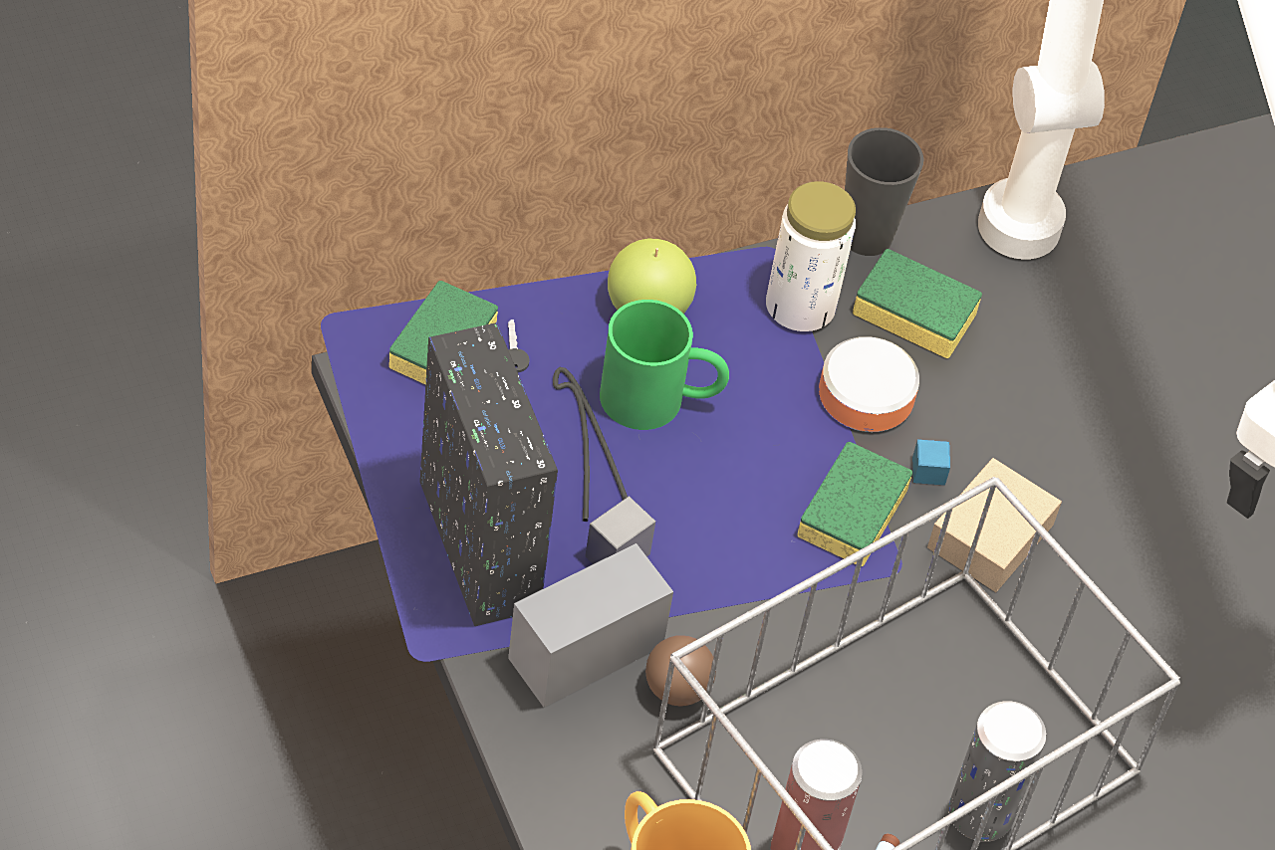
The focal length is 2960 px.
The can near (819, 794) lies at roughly 2.2 m from the camera.
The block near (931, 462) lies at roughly 2.5 m from the camera.
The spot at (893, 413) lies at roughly 2.6 m from the camera.
